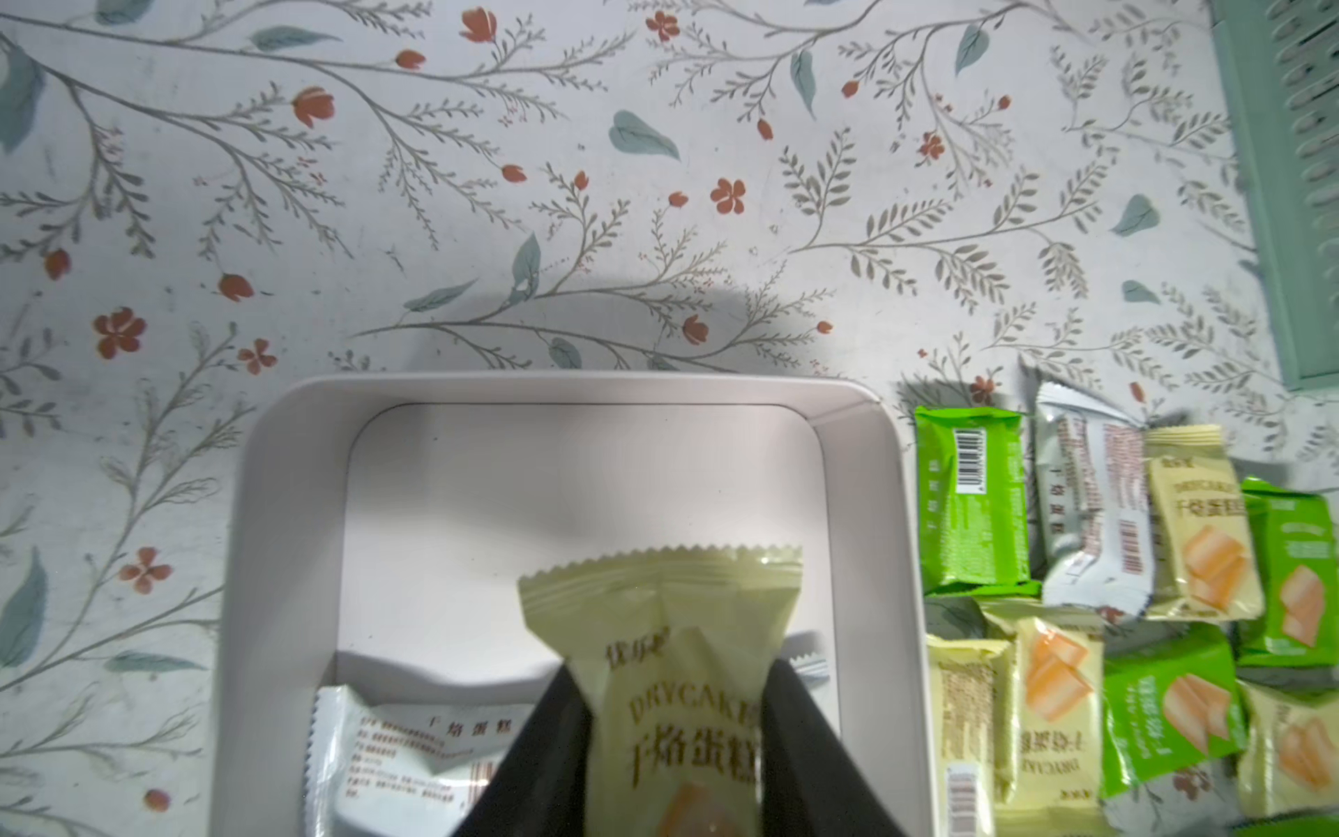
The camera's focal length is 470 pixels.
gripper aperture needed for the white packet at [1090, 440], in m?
about 0.04 meters
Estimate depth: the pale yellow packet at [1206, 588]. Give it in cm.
about 20 centimeters
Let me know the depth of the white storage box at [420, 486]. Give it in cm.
about 17 centimeters
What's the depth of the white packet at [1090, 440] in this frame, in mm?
about 199 millimeters
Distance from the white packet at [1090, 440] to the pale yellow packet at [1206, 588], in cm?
about 8 centimeters
